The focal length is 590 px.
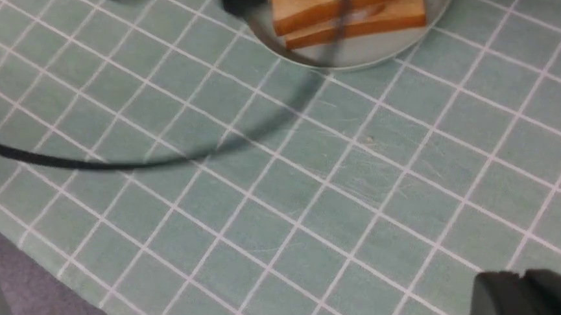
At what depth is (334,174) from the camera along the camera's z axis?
46.2 centimetres

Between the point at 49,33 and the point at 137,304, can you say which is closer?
the point at 137,304

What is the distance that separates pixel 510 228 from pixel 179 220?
25.2cm

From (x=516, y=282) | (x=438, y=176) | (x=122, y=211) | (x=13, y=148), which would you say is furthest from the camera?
(x=13, y=148)

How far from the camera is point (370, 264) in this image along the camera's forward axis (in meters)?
0.429

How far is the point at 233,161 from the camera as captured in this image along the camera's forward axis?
48.5 cm

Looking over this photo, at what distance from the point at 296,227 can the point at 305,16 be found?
168mm

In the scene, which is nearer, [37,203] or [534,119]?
[534,119]

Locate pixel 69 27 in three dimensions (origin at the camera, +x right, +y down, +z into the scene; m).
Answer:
(-0.205, -0.126, 0.578)

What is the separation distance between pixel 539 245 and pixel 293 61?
0.233 m

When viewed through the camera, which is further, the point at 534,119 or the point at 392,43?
the point at 392,43

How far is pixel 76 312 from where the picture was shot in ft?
4.233

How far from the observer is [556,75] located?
45.5cm

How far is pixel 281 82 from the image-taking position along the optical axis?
0.504m

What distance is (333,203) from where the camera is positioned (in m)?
0.453

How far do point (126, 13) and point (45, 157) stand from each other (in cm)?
15.7

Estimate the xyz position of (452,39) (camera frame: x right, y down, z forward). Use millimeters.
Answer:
(141, -97, 486)

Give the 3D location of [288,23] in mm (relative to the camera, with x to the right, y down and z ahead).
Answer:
(6, -108, 477)

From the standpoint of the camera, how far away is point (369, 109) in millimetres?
478

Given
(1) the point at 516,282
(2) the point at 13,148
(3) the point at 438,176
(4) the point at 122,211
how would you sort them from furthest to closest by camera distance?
(2) the point at 13,148
(4) the point at 122,211
(3) the point at 438,176
(1) the point at 516,282

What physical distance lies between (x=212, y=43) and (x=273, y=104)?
8.8 cm

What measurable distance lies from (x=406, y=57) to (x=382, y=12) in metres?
0.041

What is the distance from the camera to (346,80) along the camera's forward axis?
492 mm
